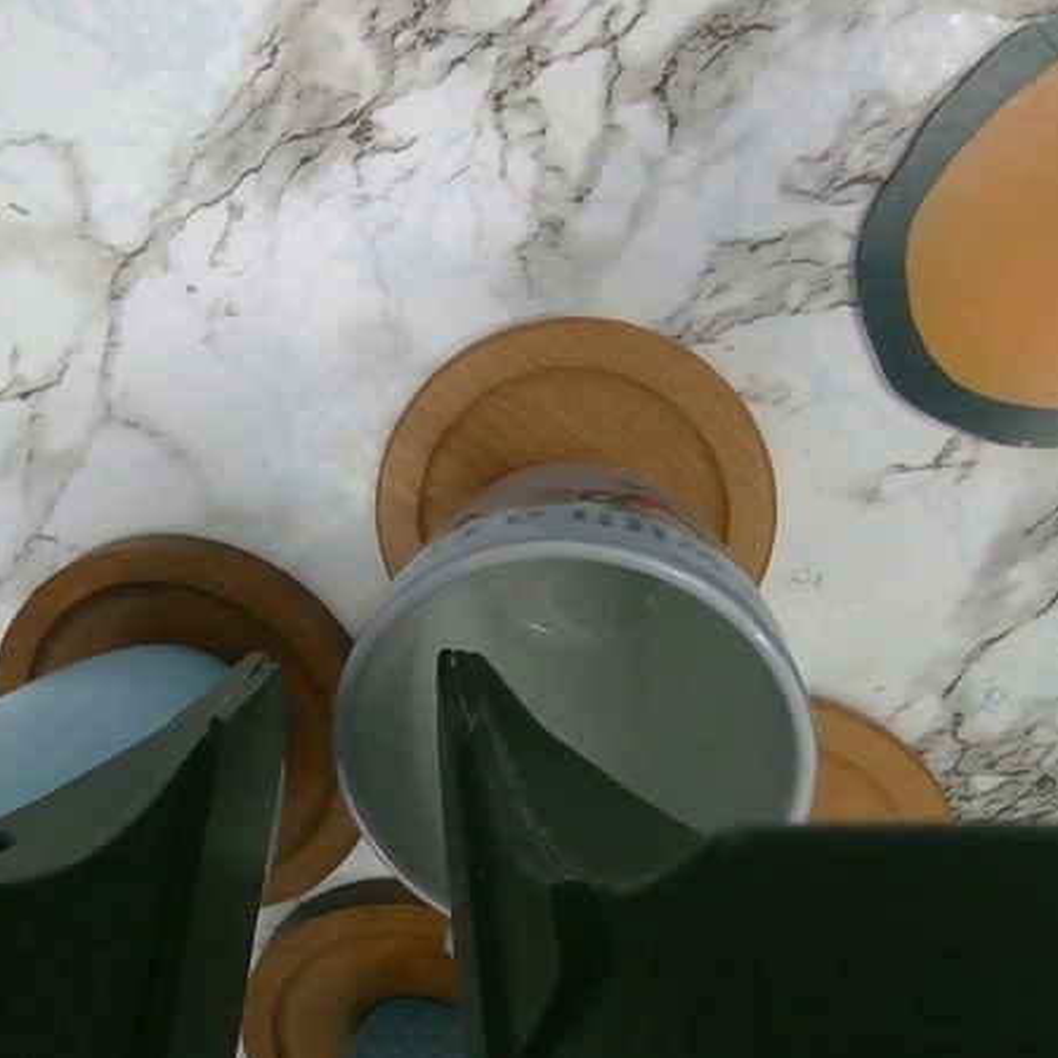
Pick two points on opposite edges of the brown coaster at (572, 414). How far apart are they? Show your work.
Physical size ≈ 8.5 cm
Opposite edges: (386, 446), (766, 449)
Size in pixels = √((766 - 386)² + (449 - 446)²) = 380 px
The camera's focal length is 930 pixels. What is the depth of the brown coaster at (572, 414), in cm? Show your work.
Distance = focal length × physical size / size in pixels = 930 × 8.5 / 380 = 20.8 cm
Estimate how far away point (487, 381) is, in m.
0.208
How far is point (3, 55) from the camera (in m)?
0.212
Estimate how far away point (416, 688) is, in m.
0.156
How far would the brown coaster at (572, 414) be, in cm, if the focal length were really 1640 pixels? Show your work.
Distance = focal length × physical size / size in pixels = 1640 × 8.5 / 380 = 36.7 cm
